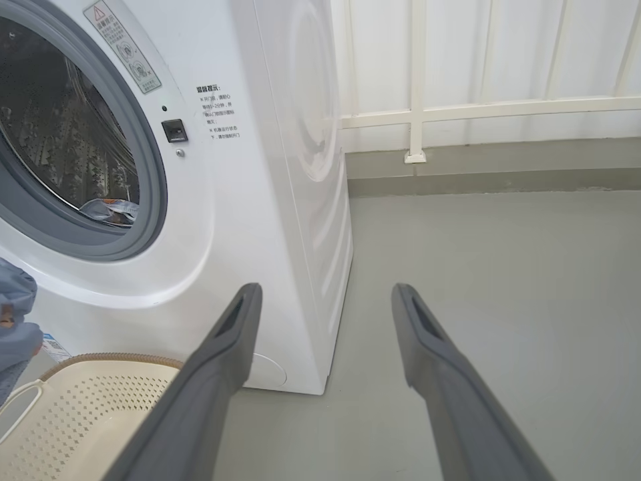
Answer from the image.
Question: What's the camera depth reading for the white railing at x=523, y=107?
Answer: About 37.0 inches.

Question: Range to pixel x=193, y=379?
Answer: About 2.5 inches.

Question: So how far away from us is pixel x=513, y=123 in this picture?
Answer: About 41.9 inches.

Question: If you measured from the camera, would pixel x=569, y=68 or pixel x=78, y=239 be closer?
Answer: Pixel x=78, y=239.

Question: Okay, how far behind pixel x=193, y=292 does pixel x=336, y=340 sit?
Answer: About 8.1 inches.

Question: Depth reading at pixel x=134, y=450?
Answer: About 2.0 inches.

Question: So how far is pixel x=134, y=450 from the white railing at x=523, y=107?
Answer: About 45.7 inches.

